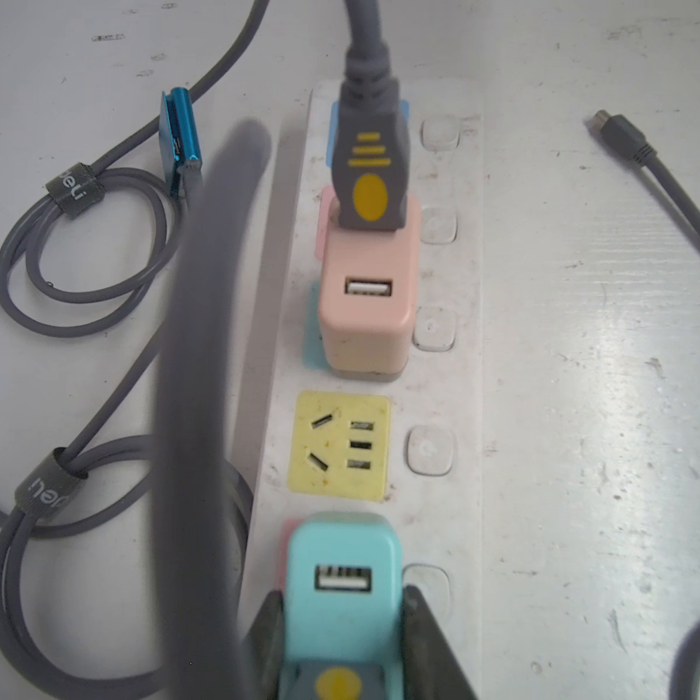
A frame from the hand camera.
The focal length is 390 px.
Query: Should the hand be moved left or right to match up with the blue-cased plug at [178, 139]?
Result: Left.
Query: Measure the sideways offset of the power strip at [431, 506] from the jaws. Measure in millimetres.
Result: Right by 34 millimetres.
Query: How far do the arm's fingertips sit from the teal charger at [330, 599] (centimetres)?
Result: 1.2 centimetres.
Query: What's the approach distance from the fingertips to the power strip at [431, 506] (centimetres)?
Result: 3.3 centimetres.
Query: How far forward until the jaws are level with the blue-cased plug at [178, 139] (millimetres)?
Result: 155 millimetres.
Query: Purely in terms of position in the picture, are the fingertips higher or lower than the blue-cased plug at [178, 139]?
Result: Lower.
